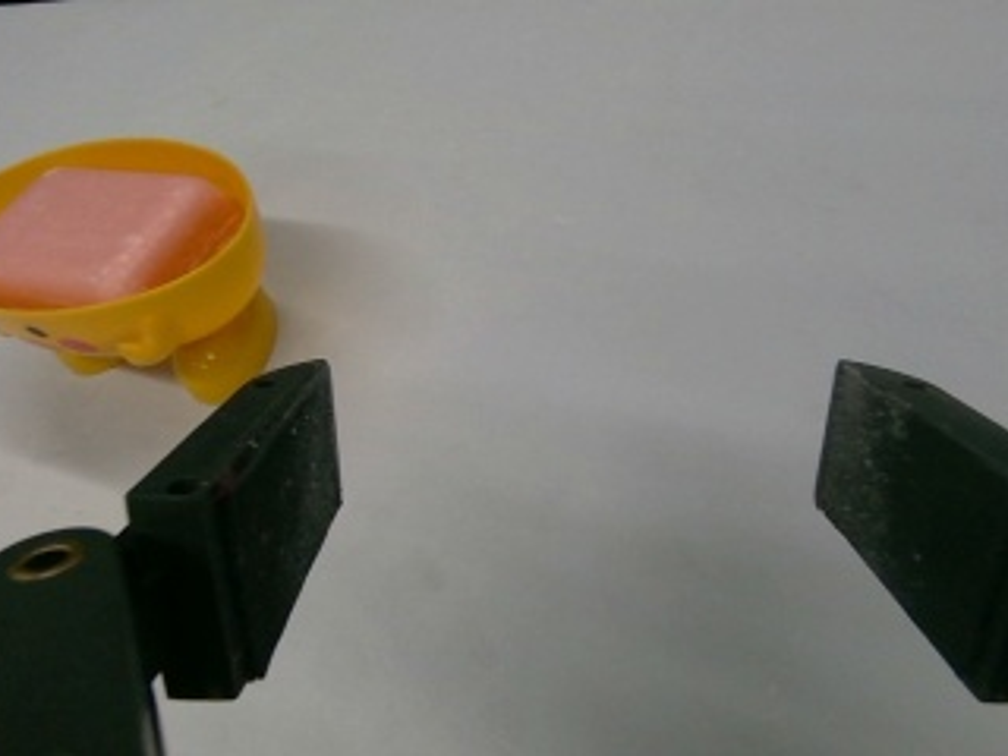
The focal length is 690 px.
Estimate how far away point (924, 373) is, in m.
0.183
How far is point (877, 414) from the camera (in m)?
0.090
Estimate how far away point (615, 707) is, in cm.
15.1
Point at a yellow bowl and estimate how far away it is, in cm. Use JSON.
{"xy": [200, 322], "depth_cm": 19.4}
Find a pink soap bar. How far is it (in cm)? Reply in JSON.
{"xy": [102, 231], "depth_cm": 20.1}
